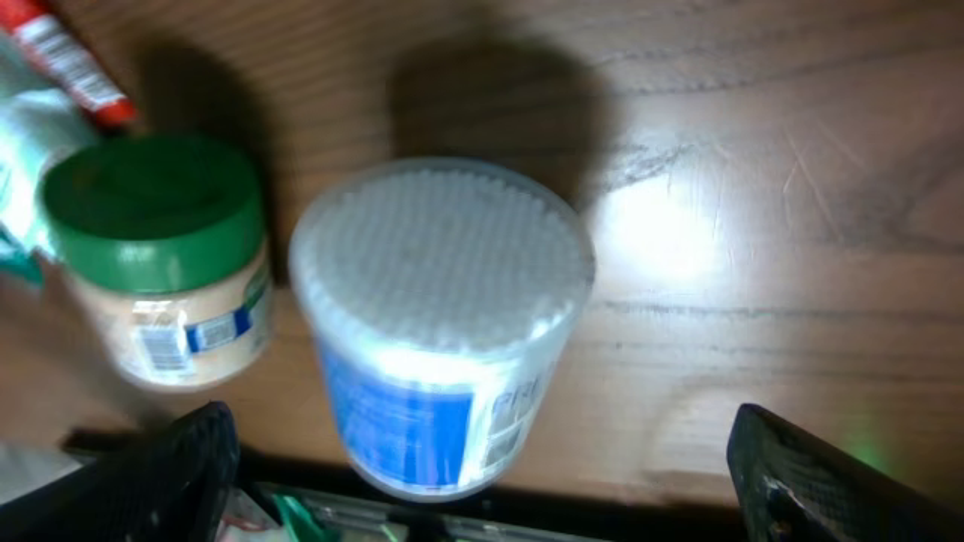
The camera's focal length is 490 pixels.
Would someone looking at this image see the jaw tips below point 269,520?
No
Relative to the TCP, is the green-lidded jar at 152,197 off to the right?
No
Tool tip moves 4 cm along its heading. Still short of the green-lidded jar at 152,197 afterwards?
Yes
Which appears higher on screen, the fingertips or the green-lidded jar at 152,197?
The green-lidded jar at 152,197
